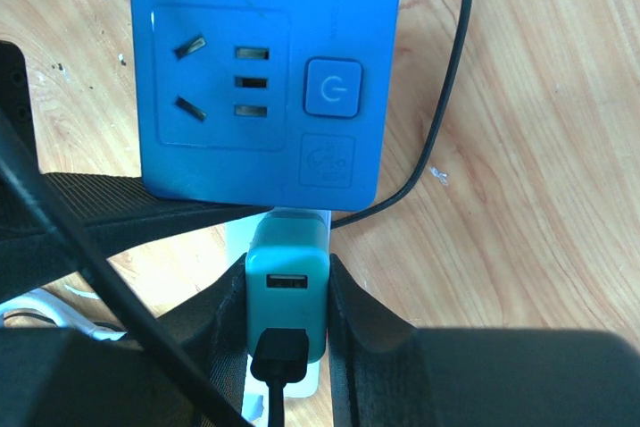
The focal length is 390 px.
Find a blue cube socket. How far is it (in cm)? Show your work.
Pixel: (263, 70)
Edges: (137, 104), (386, 104)
Span in pixels = 386 − 137 = 249 px
True span ≈ 5.8 cm
Depth = focal length × true span ÷ span in pixels = 390 × 5.8 ÷ 249 = 9.1 cm
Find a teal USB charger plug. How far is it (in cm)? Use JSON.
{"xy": [286, 266], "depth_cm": 11.6}
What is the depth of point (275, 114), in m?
0.090
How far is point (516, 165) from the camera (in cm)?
16.0
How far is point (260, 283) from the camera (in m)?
0.116
